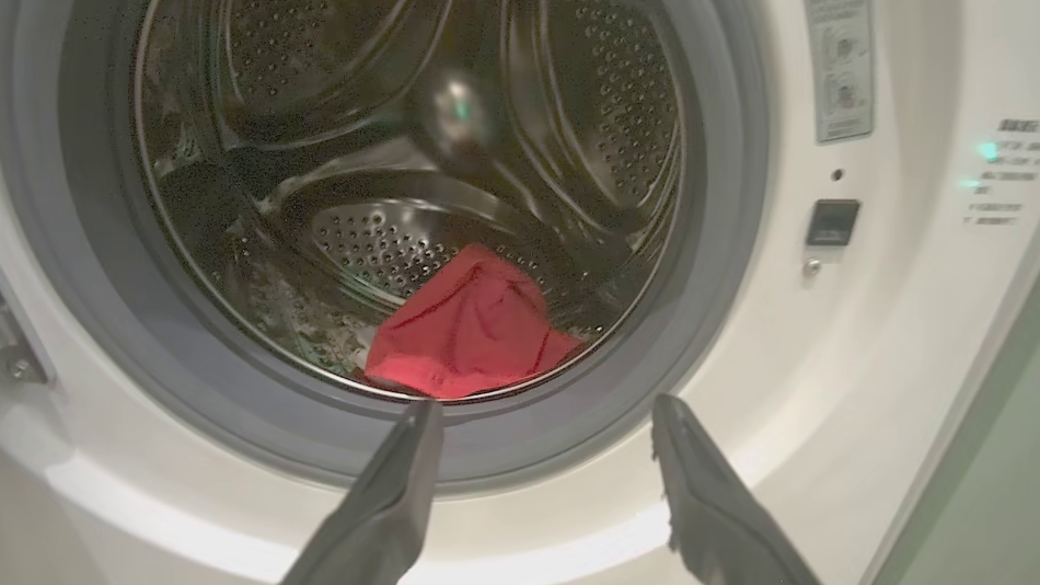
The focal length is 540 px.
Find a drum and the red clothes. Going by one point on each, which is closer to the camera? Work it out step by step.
Drum: at (391, 135), depth ≈ 54.5 cm
Red clothes: at (469, 324), depth ≈ 43.1 cm
Depths: 43.1 < 54.5
Answer: red clothes
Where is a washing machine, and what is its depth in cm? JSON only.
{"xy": [906, 353], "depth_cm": 27.6}
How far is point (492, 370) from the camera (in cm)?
41.5
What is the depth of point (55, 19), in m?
0.183
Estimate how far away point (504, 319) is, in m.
0.435
